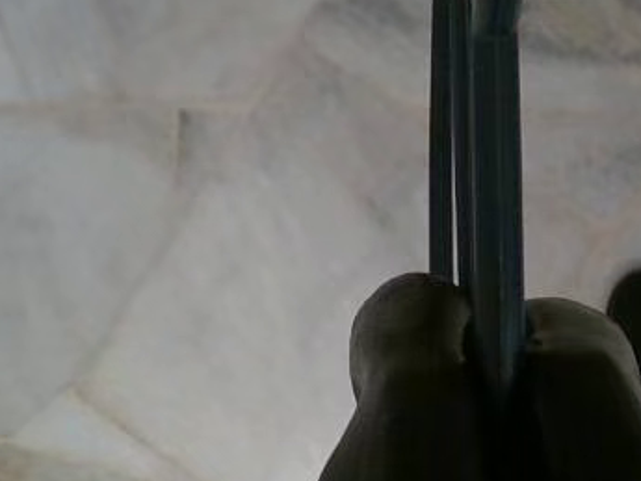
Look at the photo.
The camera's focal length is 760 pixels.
The camera depth at the tiled floor at (51,175) is 73 cm.
Between point (259,147) and the tiled floor at (51,175), the distance is 20 cm.
In this image, the depth of point (562,34) is roughly 61 cm.
Depth-wise, point (170,266) exceeds point (565,314) by 62 cm.
Relative to the camera, point (627,108) sits at a depth of 60 cm.
The segment joining point (565,314) and point (562,34) has a length of 59 cm.
Between point (567,110) and point (156,117), the object deeper in the scene is point (156,117).
